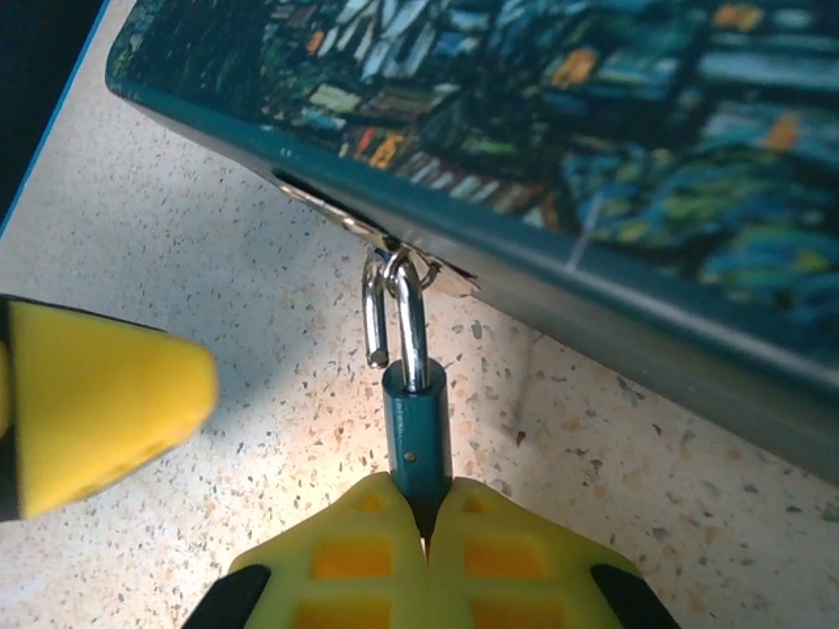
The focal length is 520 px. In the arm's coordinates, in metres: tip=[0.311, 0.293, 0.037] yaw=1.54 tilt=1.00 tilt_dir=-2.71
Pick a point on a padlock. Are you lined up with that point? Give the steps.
Padlock: pixel (414, 387)
Spot straight below the gripper: (500, 513)
Offset right in the picture ≈ 0.009 m (as if seen from straight overhead; perspective puts the point's pixel left of the landing spot)
Offset up in the picture ≈ 0.017 m
Picture right, in the arm's axes = (cos(yaw), sin(yaw)) = (cos(1.54), sin(1.54)) = (0.031, 1.000)
Picture up, in the arm's axes = (-sin(yaw), cos(yaw)) = (-1.000, 0.031)
Move = offset right × picture right + offset up × picture up = 0.009 × (0.031, 1.000) + 0.017 × (-1.000, 0.031) = (-0.017, 0.010) m
Goal = tip + move = (0.311, 0.293) + (-0.017, 0.010) = (0.294, 0.303) m
Length of the move = √((-0.017)² + 0.010²) = 0.01972 m
Lined up (within 0.02 m)? 0.01972 < 0.02, so yes
